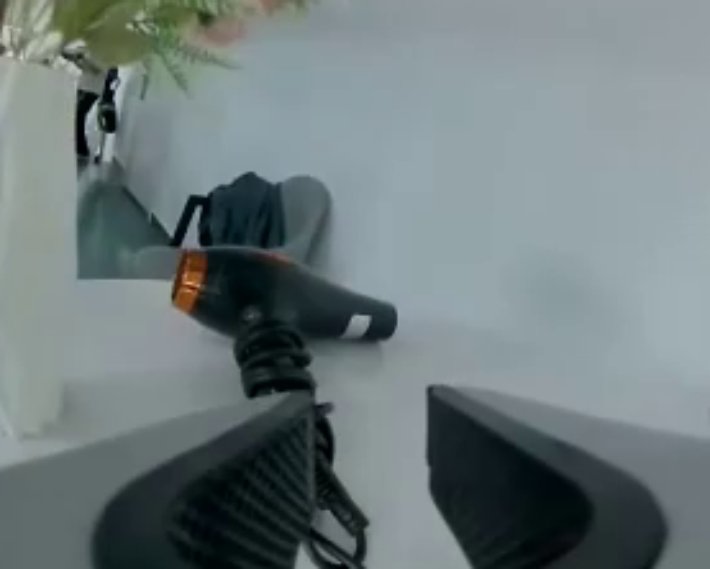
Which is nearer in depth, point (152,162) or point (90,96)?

point (152,162)

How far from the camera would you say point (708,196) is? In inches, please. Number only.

20.8

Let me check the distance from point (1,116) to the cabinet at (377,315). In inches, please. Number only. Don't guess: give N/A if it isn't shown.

N/A

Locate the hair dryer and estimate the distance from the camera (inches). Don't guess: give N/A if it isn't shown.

(283,298), 13.7 in

